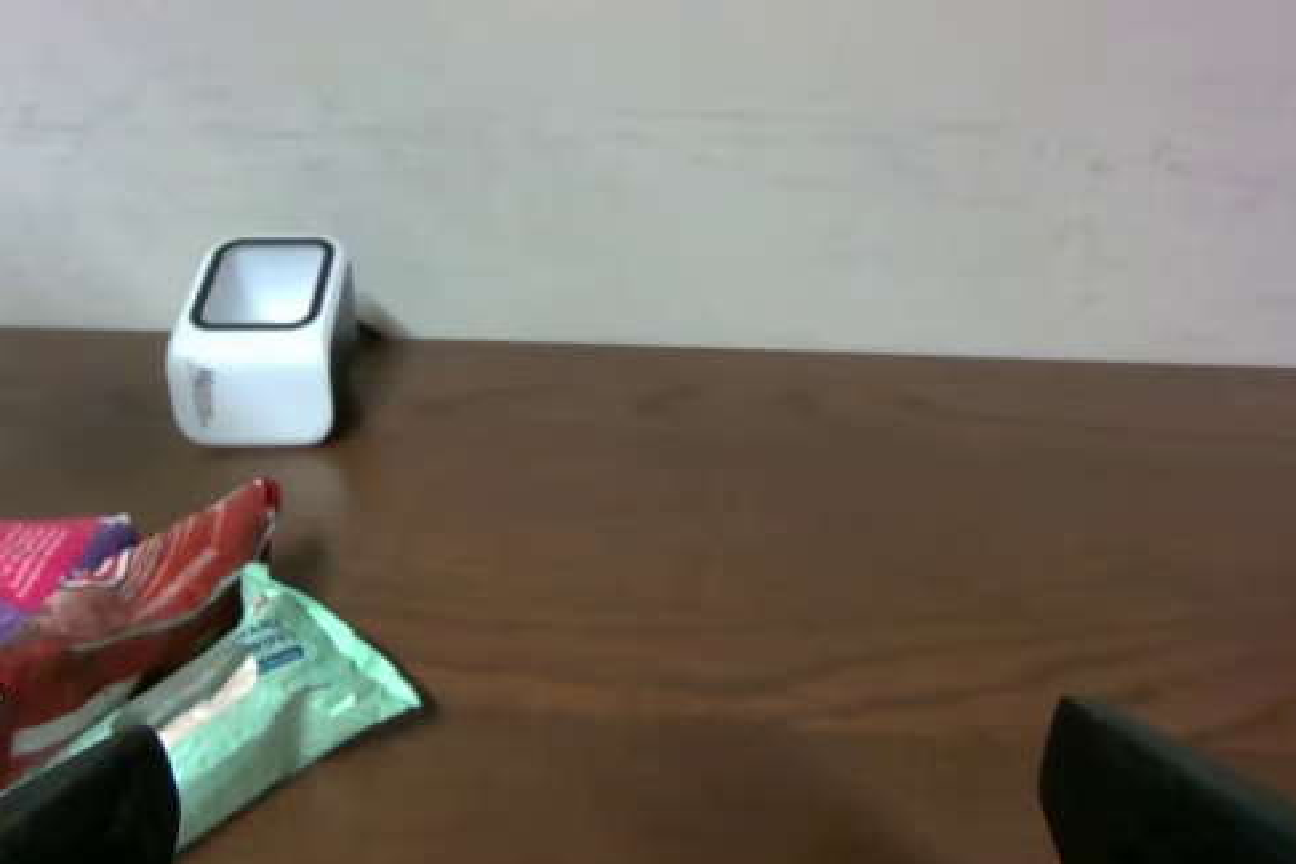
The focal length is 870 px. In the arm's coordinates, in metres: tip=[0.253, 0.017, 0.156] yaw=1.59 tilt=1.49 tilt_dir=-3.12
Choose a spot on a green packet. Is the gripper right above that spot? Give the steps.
Green packet: at (289, 689)
Going straight down, the gripper lands: below the picture
Offset right in the picture ≈ -0.096 m
Offset up in the picture ≈ 0.141 m
Picture right, in the arm's axes = (cos(yaw), sin(yaw)) = (cos(1.59), sin(1.59)) = (-0.019, 1.000)
Picture up, in the arm's axes = (-sin(yaw), cos(yaw)) = (-1.000, -0.019)
Move = offset right × picture right + offset up × picture up = -0.096 × (-0.019, 1.000) + 0.141 × (-1.000, -0.019) = (-0.139, -0.099) m
Goal = tip + move = (0.253, 0.017) + (-0.139, -0.099) = (0.114, -0.082) m
Distance to move = √((-0.139)² + (-0.099)²) = 0.171 m
Lined up (within 0.02 m)? 0.171 ≥ 0.02, so no
